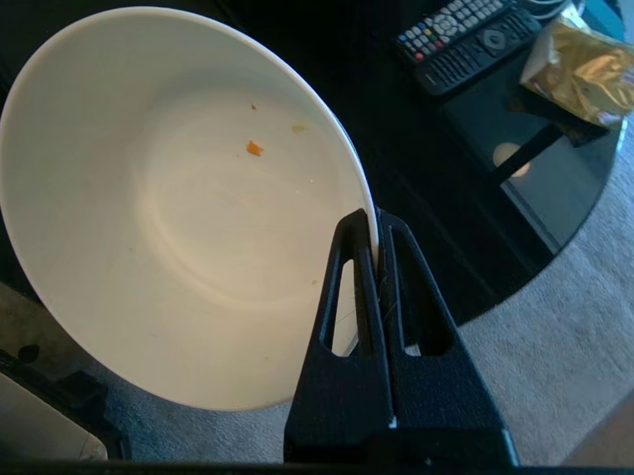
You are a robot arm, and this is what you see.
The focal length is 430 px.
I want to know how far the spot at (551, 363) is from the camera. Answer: Looks like 34.5 in.
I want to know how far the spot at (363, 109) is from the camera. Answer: Looks like 19.6 in.
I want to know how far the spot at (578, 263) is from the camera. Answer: Looks like 37.2 in.
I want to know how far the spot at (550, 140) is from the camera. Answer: Looks like 20.1 in.
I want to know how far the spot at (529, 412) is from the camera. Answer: Looks like 33.4 in.
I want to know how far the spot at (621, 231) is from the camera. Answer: Looks like 38.4 in.
